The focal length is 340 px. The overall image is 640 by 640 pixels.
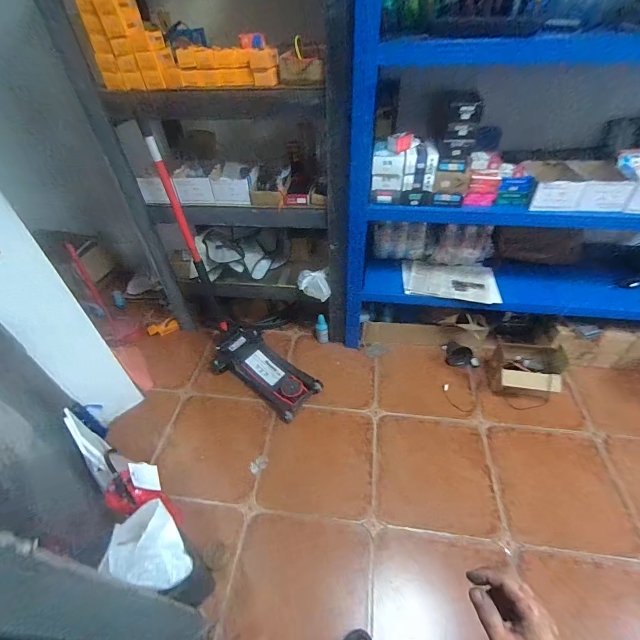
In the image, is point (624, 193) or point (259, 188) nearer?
point (624, 193)

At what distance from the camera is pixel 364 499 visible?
1336 millimetres

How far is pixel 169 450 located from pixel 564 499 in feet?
5.408

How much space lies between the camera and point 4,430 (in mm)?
1076

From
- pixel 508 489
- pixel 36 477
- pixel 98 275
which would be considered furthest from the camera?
pixel 98 275

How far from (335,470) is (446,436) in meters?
0.519

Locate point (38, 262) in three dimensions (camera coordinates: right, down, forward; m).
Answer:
(-1.014, -0.207, 1.208)

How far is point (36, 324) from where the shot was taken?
1.258 m

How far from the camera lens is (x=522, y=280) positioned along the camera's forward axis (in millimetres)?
1706

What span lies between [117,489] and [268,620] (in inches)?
26.57

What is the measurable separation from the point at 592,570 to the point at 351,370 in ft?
3.729

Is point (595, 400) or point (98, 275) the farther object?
point (98, 275)

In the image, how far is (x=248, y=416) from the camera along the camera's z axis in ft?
5.242

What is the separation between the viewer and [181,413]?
1.580m

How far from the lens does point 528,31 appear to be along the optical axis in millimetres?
1097

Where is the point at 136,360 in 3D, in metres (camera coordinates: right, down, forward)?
(-1.004, 0.221, 1.842)

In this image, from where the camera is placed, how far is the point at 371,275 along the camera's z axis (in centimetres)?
177.1

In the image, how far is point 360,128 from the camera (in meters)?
1.156

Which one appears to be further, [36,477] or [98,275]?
[98,275]

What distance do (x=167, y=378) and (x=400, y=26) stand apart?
5.919ft

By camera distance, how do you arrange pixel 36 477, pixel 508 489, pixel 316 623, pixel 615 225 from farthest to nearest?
pixel 508 489, pixel 615 225, pixel 316 623, pixel 36 477

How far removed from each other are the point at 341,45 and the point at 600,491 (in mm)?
1875

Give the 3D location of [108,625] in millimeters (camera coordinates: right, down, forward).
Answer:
(-454, 656, 722)
